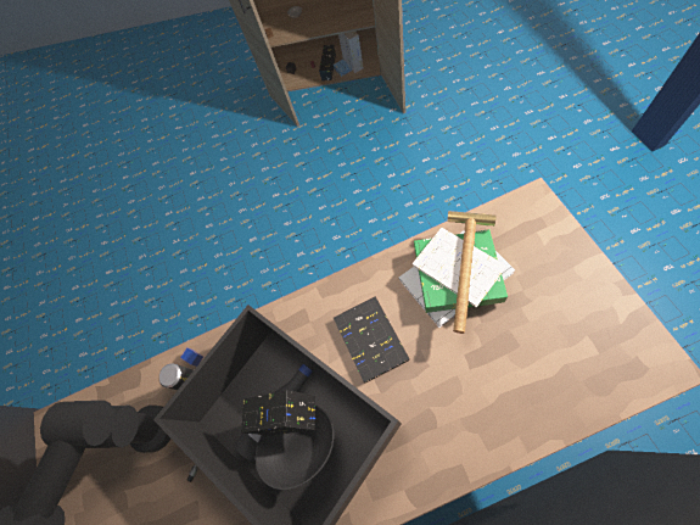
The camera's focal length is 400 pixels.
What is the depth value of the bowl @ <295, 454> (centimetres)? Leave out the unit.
83.0
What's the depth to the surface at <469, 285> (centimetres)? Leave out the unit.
90.1
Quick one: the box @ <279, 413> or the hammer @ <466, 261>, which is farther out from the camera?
hammer
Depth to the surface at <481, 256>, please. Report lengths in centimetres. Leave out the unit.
94.4
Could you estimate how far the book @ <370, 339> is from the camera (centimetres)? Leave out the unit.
95.6
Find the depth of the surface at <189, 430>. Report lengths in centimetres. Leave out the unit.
86.2
